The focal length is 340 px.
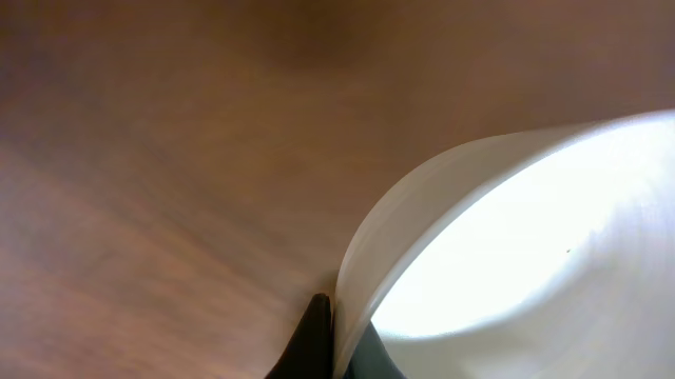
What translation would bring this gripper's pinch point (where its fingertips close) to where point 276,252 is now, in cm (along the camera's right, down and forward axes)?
(-3.9, 0.6, 12.5)

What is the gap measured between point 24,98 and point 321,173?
163mm

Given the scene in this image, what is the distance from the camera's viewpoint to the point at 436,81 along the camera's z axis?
0.754 feet

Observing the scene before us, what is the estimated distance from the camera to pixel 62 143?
184mm

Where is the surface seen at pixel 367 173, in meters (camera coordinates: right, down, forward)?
(0.019, -0.011, 0.227)

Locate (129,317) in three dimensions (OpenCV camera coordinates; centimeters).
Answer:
(-12.6, 7.6, 20.4)

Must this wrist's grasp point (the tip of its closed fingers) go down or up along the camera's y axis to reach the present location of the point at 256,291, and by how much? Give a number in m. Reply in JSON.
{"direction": "down", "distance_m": 0.031}

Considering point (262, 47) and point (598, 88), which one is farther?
point (598, 88)

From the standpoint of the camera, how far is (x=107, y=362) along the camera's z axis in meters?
0.20

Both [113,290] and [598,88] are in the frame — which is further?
[598,88]

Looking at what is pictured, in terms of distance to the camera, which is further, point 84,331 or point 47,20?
point 84,331

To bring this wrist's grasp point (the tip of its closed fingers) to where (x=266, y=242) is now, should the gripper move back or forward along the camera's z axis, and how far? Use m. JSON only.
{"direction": "forward", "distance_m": 0.122}

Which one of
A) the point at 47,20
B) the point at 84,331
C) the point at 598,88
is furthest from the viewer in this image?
the point at 598,88

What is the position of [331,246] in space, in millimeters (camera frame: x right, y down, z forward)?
(-5, 38, 228)

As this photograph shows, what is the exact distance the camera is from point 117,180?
0.19 metres

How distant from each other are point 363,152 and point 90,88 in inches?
6.27

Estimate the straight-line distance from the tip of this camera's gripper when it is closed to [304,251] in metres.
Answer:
0.13

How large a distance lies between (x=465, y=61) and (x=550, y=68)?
0.07 meters

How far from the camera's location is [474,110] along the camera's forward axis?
239 millimetres

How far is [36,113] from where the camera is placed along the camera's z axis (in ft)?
0.59

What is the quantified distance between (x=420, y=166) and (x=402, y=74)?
0.06 meters

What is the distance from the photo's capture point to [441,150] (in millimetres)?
237

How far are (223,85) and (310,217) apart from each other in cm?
9.6

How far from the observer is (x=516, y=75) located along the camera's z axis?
0.24m

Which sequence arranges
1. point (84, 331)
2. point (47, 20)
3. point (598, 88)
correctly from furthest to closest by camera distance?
1. point (598, 88)
2. point (84, 331)
3. point (47, 20)

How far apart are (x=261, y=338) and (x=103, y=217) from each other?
4.75 inches

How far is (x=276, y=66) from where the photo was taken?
0.673 feet
